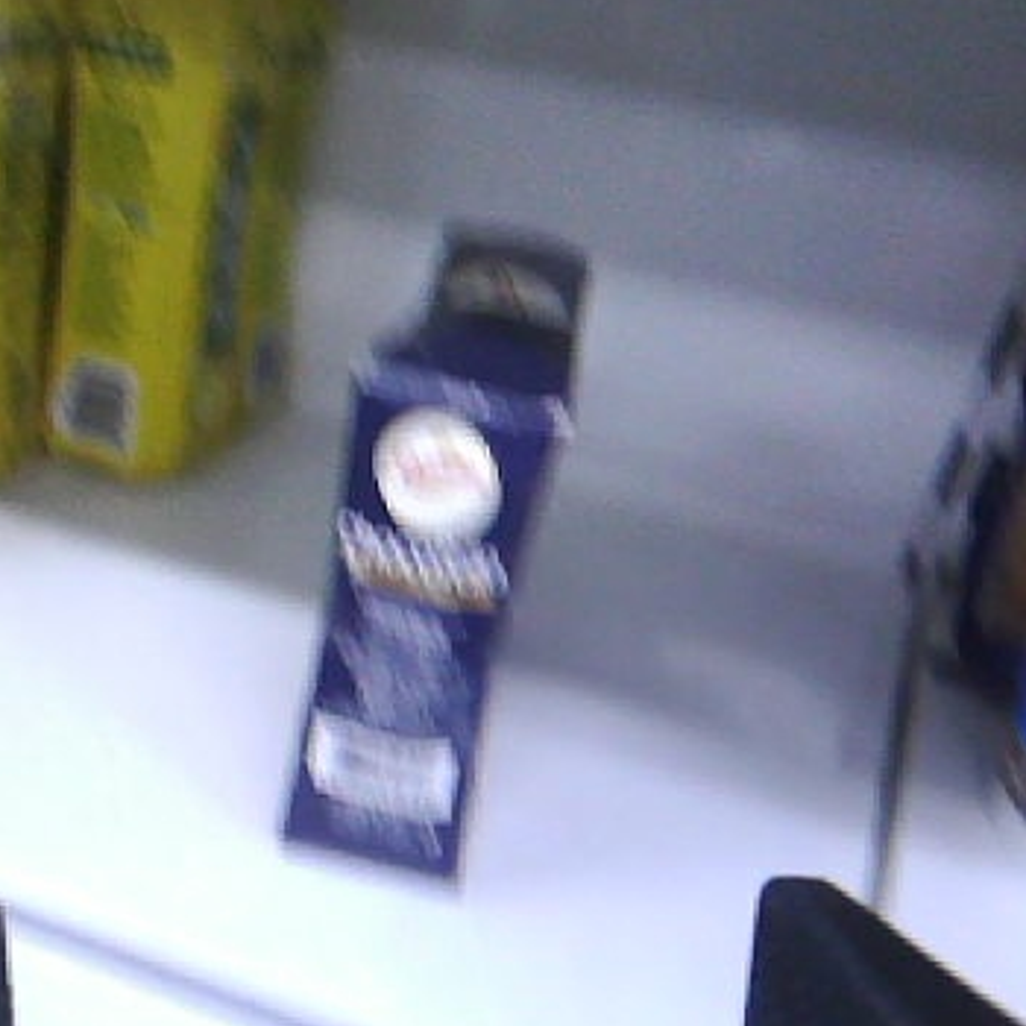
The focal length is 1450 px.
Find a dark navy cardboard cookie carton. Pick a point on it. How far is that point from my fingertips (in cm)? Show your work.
Where the fingertips would meet: at (378, 993), depth: about 12.0 cm
Dark navy cardboard cookie carton: at (461, 403), depth: about 27.6 cm
Ahead = object depth - fingertip depth = 27.6 - 12.0 = 15.6 cm
Right of the fingertips: about 1.6 cm
Down from the fingertips: about -7.4 cm
Straight-line distance = sqrt(ahead^2 + right^2 + down^2) = sqrt(15.6^2 + 1.6^2 + (-7.4)^2) = 17.3 cm
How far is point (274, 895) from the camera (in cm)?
32.9
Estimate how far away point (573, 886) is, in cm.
35.0
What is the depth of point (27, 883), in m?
0.321
